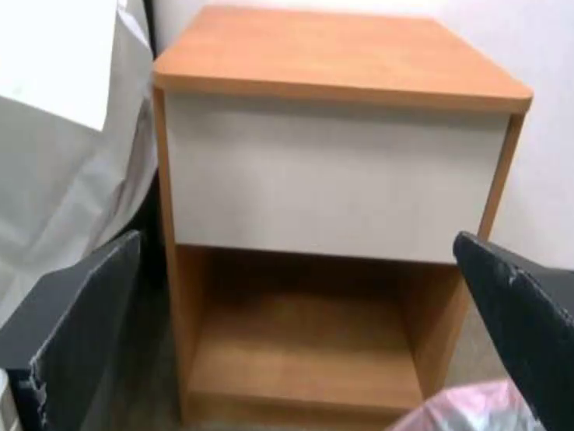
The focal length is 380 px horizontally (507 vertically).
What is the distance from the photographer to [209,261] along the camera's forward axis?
0.71 meters

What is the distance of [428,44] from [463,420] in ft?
1.25

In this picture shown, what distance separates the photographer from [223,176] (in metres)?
0.43

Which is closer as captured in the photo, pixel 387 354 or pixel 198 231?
pixel 198 231

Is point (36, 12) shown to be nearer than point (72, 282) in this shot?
No

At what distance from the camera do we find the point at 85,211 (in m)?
0.27

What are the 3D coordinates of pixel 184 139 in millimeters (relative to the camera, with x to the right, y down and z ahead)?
(-113, -63, 416)

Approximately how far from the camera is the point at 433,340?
0.57m

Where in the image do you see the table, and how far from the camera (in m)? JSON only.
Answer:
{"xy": [339, 54], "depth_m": 0.458}

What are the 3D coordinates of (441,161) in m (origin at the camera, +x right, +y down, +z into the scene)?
(0.167, -0.044, 0.423)

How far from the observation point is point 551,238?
0.84 metres

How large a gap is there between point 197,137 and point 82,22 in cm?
28.2

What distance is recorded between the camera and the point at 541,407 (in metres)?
0.09

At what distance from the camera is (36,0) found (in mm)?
131

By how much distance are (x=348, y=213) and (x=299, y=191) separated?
0.06m

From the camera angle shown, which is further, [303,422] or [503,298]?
[303,422]

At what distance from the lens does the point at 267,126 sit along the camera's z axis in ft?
1.33

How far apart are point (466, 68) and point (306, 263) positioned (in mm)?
444
